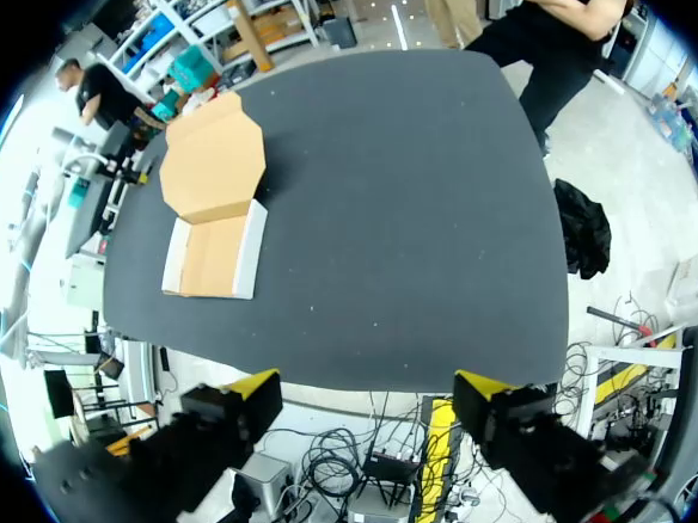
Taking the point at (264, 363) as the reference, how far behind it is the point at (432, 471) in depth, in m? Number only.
0.418
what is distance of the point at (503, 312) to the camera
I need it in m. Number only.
0.257
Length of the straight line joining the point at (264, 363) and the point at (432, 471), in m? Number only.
0.966
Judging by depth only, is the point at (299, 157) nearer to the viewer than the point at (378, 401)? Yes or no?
yes
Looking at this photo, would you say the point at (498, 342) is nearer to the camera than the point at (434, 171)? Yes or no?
yes
